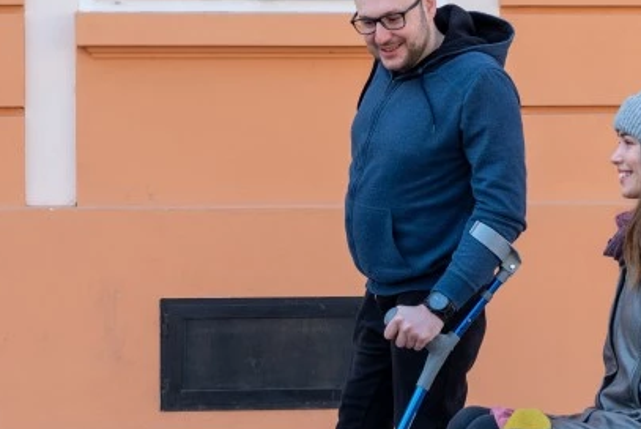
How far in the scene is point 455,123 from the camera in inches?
391

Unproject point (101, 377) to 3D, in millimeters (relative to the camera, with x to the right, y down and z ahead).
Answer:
(-753, 561, 13157)

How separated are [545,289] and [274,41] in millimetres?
1317

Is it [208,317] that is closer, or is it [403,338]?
[403,338]

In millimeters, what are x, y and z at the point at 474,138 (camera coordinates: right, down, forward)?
(397, -197, 9818)

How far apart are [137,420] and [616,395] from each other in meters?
4.77

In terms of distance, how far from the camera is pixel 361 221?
403 inches

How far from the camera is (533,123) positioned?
44.1 feet

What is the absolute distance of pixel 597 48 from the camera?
530 inches

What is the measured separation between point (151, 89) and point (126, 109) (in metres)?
0.11

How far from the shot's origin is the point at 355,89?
13.3 meters

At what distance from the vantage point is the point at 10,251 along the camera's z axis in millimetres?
13055

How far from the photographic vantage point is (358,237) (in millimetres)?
10289

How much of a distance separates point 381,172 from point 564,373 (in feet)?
11.5

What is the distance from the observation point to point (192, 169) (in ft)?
43.3

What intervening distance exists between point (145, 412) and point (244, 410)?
1.13 feet

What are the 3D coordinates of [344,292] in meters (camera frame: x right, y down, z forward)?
(0.08, 0.27, 13.28)

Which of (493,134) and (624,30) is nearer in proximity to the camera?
(493,134)

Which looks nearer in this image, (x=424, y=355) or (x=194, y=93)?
(x=424, y=355)

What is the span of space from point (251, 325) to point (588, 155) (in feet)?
4.43

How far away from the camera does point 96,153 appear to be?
1316cm
